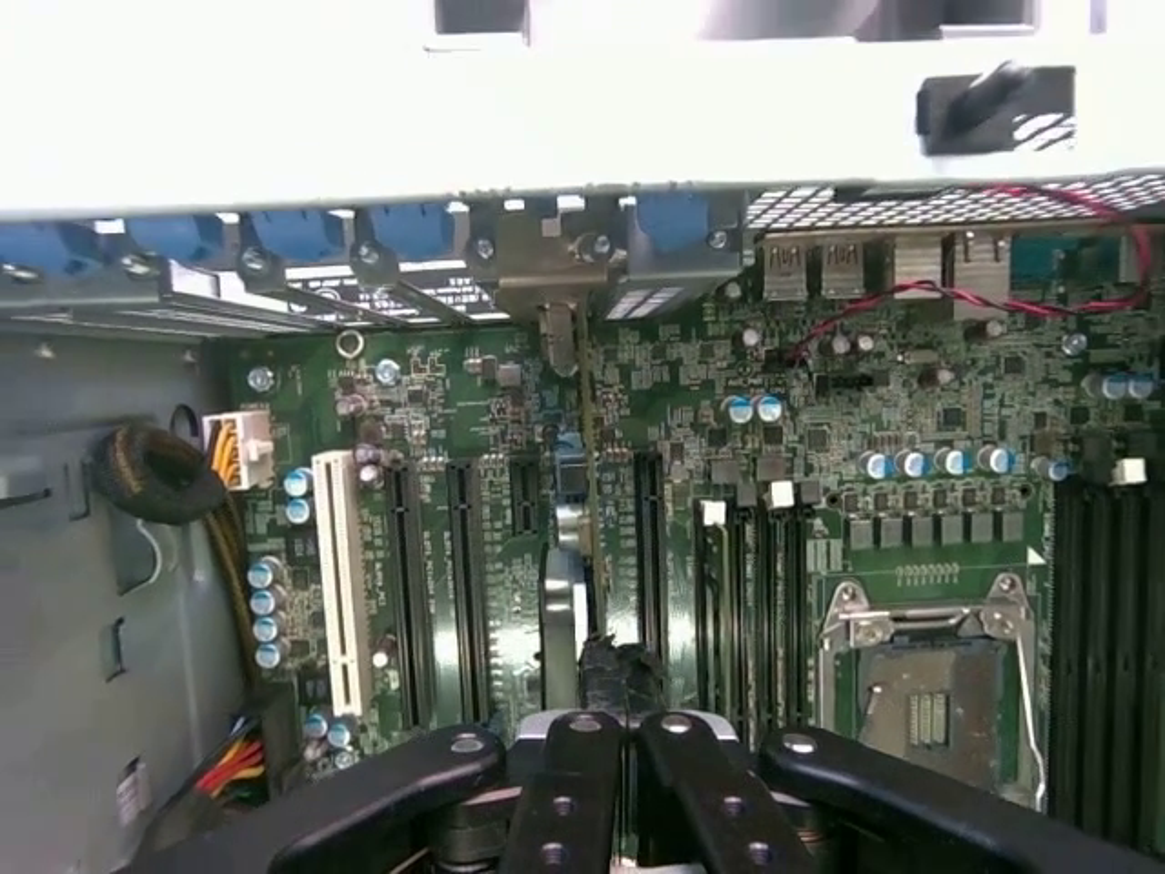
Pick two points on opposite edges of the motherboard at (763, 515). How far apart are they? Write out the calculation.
Actual size ≈ 27.5 cm
Edge pixels: (247, 491), (1054, 530)
Size in pixels = √((1054 − 247)² + (530 − 491)²) = 808 px
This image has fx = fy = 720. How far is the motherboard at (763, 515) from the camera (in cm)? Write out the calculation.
Distance from the camera = focal length × actual size ÷ size in pixels = 720 × 27.5 ÷ 808 = 24.5 cm
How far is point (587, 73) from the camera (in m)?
0.083
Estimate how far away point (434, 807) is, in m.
0.092
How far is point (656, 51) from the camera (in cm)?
8.3
